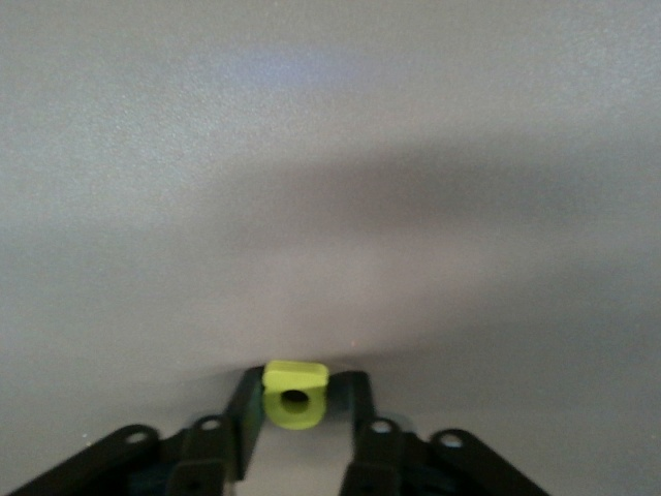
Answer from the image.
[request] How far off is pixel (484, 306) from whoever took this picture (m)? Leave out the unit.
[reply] 0.148
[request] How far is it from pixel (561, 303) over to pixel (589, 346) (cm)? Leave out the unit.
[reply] 2.1
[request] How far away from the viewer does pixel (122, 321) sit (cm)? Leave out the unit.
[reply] 15.5
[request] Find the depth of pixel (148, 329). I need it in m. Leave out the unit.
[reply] 0.155
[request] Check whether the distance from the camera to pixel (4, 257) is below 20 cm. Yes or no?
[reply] yes
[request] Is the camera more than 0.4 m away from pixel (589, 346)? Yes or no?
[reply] no
